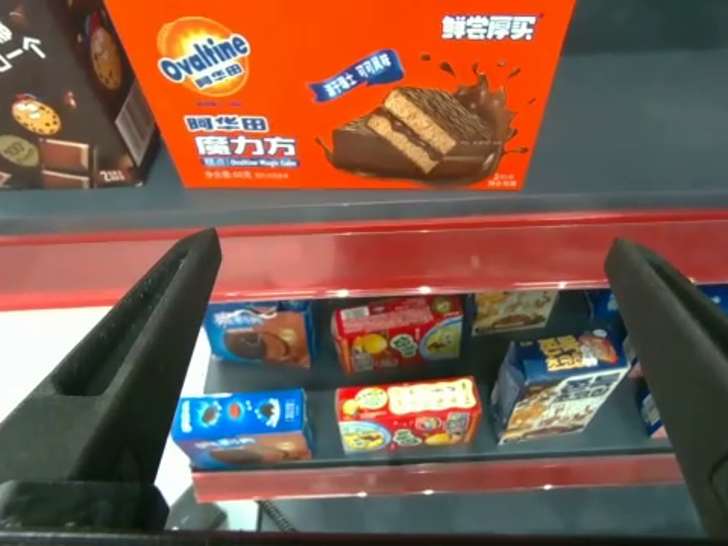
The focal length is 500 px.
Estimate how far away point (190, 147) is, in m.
0.213
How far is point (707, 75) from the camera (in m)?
0.283
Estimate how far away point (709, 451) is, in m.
0.087
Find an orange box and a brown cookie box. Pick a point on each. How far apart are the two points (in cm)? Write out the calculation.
Orange box: at (314, 96), depth ≈ 19.3 cm
Brown cookie box: at (11, 76), depth ≈ 18.0 cm
Offset across the image ≈ 11.0 cm
Depth offset = 19.3 - 18.0 = 1.3 cm
Total distance = sqrt(offset across the image^2 + depth offset^2) = sqrt(11.0^2 + 1.3^2) = 11.1 cm
